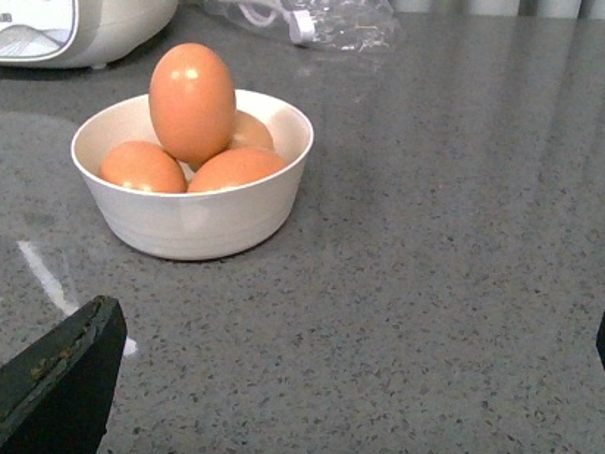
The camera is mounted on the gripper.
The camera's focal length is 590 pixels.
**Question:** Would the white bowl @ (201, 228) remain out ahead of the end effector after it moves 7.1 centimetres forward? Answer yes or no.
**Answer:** yes

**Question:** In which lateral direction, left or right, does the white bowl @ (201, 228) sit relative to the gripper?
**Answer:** Left, that's it.

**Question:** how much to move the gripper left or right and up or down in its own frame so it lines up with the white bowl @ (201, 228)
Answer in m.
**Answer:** Shift 0.054 metres to the left and 0.078 metres down.

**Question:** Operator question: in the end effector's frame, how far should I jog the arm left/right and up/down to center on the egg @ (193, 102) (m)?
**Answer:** Aligning the claw with the egg @ (193, 102) in the gripper's frame takes 0.061 metres to the left and 0.035 metres down.

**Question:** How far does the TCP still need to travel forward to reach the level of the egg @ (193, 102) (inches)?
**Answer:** Something like 7.2 inches.

